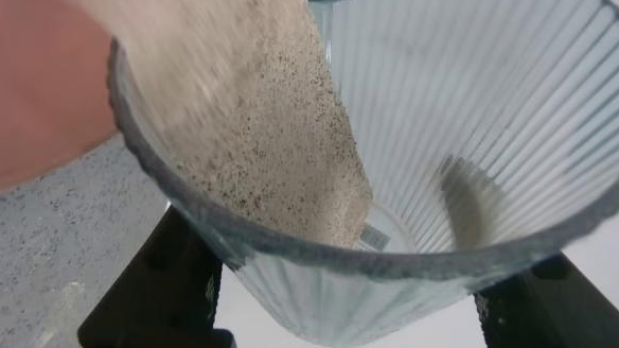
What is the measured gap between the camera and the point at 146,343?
0.060m

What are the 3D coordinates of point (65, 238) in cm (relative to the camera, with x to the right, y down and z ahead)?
(-15.4, 4.1, 21.5)

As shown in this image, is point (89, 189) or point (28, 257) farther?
point (89, 189)

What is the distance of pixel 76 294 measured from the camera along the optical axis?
26.1 centimetres

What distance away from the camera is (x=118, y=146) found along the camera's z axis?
22.3cm

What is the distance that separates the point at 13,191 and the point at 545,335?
210 mm

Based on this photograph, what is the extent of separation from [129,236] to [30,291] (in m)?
0.096

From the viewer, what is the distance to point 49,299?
0.229 metres

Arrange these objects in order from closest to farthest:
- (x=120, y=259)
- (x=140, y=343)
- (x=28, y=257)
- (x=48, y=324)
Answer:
(x=140, y=343) < (x=28, y=257) < (x=48, y=324) < (x=120, y=259)

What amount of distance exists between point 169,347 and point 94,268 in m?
0.258

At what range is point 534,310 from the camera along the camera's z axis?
7.2 cm

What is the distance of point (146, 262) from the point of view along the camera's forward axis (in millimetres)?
78

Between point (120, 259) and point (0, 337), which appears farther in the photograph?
point (120, 259)

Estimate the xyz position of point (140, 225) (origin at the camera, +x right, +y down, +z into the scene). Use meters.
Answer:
(-0.153, 0.047, 0.312)

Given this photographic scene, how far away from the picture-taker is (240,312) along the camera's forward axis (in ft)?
1.239

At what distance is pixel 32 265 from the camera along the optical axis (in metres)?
0.197

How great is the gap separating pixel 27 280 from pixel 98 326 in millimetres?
188
